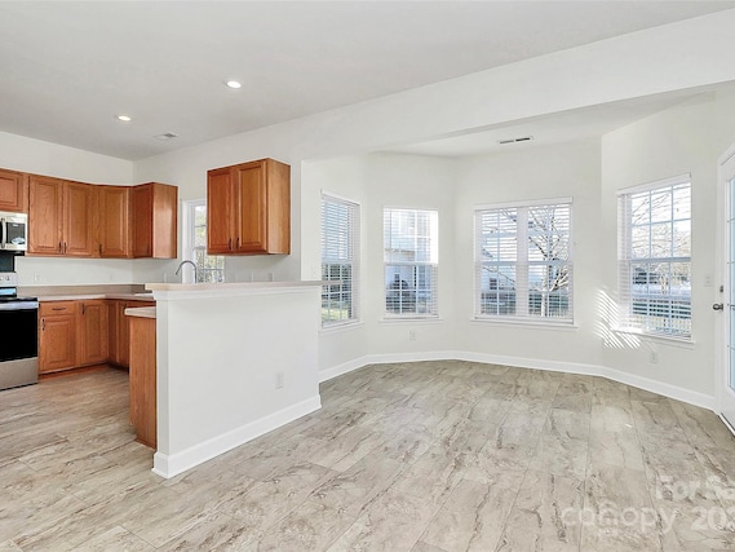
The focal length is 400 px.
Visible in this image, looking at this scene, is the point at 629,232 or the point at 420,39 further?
the point at 629,232

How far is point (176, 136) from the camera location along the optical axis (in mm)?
4752

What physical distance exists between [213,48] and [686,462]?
425 centimetres

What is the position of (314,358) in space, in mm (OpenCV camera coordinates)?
(-482, 756, 3699)

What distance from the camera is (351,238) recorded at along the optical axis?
5267 millimetres

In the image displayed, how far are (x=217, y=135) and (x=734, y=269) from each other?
16.8 feet

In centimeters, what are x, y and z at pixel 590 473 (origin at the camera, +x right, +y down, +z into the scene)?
(137, 121, 244)

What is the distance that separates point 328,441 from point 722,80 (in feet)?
11.4

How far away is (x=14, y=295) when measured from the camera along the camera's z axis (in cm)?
462

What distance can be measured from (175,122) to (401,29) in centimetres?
280

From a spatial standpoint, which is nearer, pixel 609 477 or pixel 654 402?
pixel 609 477

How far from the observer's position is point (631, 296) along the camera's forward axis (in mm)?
4414

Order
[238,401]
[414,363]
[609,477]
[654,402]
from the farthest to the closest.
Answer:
[414,363], [654,402], [238,401], [609,477]

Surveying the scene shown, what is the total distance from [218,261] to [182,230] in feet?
2.52

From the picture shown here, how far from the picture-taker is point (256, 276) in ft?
14.8

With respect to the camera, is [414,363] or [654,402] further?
[414,363]

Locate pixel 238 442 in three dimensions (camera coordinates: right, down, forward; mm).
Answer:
(-922, 1192, 2904)

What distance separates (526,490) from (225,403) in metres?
2.02

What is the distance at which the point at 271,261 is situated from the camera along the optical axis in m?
4.37

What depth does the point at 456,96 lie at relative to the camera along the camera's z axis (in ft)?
10.7

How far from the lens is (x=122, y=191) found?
5.40m

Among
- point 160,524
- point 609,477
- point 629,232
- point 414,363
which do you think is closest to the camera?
point 160,524

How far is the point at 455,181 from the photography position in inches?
224
